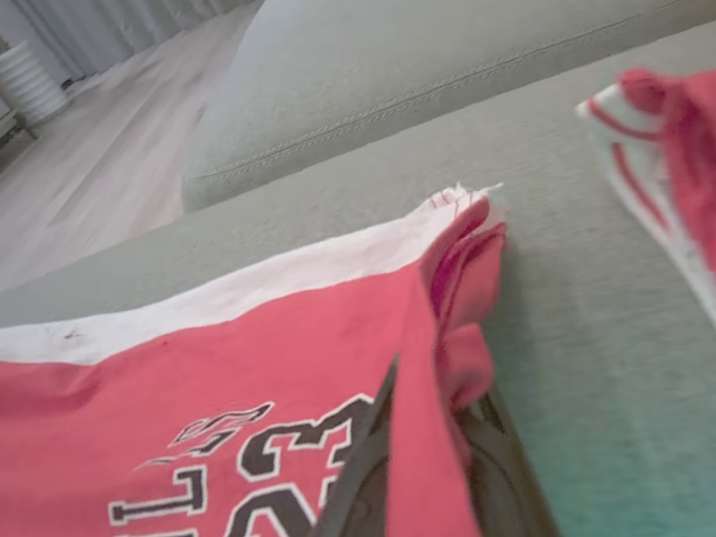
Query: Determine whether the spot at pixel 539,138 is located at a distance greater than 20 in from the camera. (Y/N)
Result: N.
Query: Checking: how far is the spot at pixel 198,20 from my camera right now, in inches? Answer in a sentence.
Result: The z-distance from the camera to the spot at pixel 198,20 is 135.9 in.
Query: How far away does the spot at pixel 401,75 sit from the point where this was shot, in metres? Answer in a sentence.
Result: The range from the camera to the spot at pixel 401,75 is 0.447 m.
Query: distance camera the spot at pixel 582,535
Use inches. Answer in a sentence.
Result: The spot at pixel 582,535 has a depth from the camera of 3.8 in.
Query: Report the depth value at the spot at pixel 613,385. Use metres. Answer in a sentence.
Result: The z-distance from the camera to the spot at pixel 613,385 is 0.117 m.
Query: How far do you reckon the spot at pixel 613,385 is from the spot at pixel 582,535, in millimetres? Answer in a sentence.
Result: As the crow flies, the spot at pixel 613,385 to the spot at pixel 582,535 is 39 mm.
